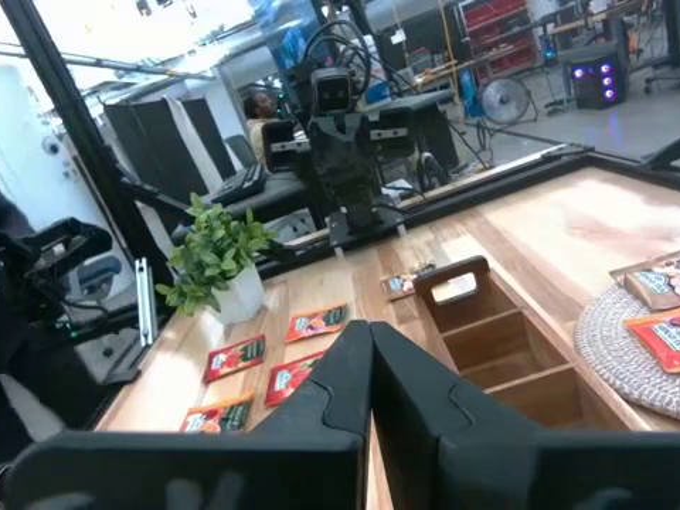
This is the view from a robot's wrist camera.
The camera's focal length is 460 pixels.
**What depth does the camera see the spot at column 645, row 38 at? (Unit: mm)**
4365 millimetres.

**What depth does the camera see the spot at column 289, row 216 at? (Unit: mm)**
1164 millimetres.

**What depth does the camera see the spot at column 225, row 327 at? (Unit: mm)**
646 millimetres.

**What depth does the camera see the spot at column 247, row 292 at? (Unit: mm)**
627 millimetres.

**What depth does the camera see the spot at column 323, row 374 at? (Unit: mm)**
77 millimetres.

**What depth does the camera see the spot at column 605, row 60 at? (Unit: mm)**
4186 millimetres.

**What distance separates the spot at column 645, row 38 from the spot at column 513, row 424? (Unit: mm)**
5533 millimetres.

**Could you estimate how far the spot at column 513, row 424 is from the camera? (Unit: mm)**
61 millimetres.

